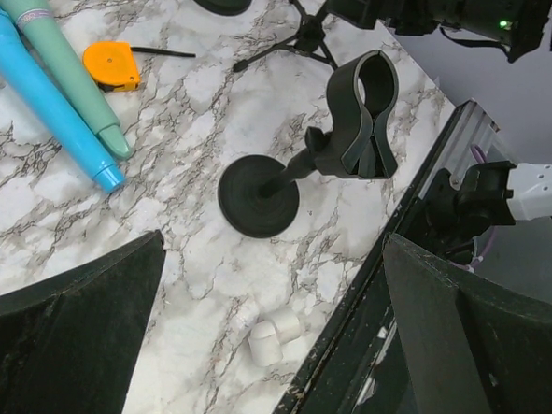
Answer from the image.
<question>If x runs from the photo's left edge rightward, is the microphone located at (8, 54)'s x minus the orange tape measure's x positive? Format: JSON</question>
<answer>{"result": "no"}</answer>
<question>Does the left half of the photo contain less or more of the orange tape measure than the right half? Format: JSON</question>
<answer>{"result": "more"}</answer>
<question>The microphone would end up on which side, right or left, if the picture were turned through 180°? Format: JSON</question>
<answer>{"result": "right"}</answer>
